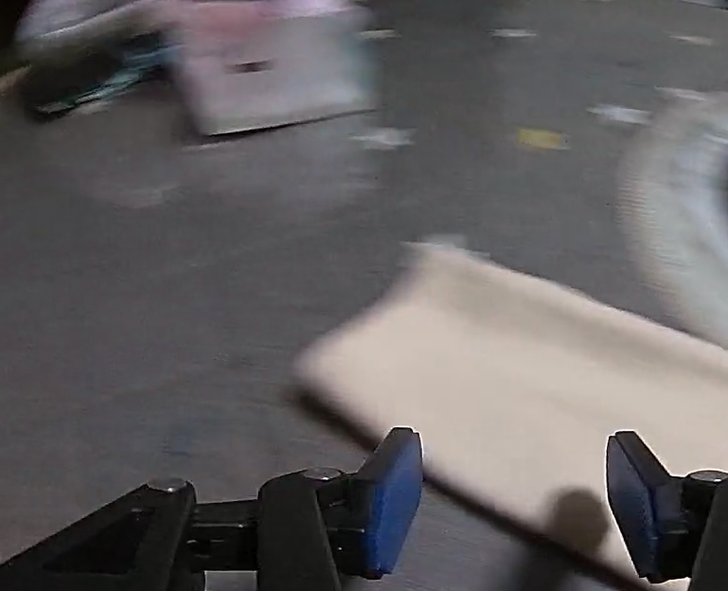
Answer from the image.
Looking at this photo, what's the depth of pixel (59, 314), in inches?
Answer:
9.8 in
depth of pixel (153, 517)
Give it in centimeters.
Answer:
9.2 cm
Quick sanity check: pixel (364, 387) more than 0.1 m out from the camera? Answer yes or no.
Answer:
yes
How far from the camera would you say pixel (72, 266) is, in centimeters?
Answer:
27.2 cm
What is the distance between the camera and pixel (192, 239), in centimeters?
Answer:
28.2 cm
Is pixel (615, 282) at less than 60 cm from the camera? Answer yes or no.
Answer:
yes
